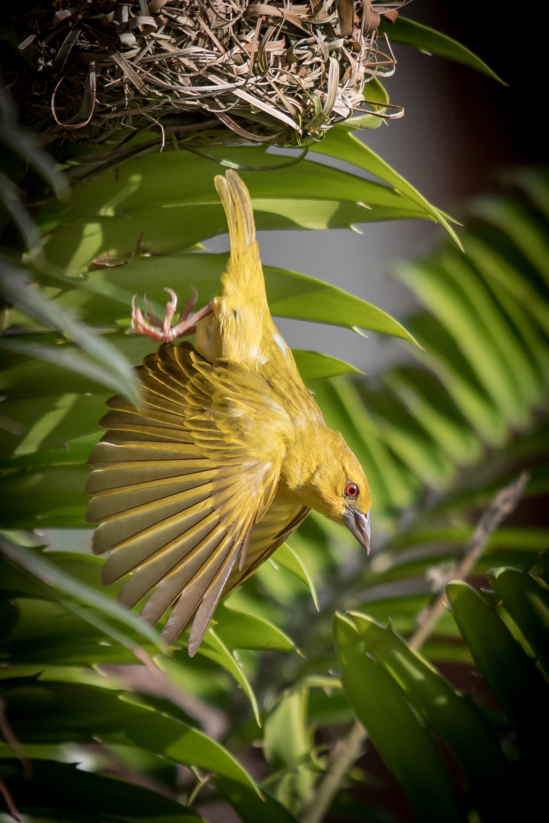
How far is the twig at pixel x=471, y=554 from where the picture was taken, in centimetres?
22
